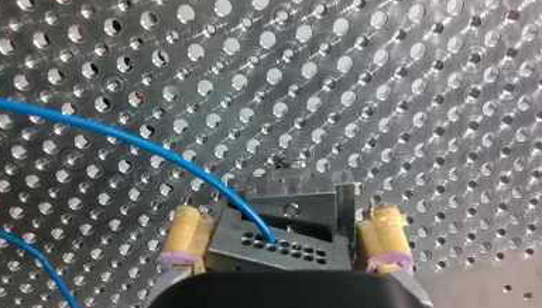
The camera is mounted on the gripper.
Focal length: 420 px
Of the surface at 391,198 and the surface at 472,19, which lies nearer to the camera? Looks like the surface at 472,19.
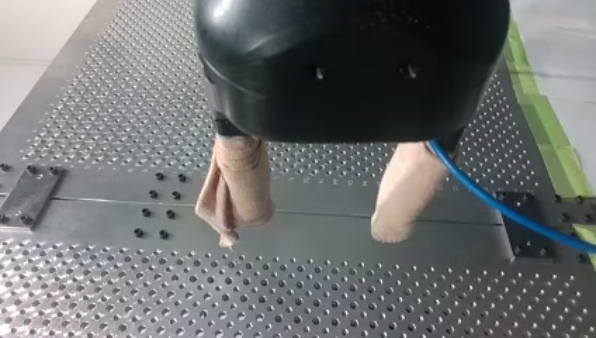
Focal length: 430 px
Of the surface at 155,31 and the surface at 200,244, which lies nearer to the camera? Looks like the surface at 200,244.
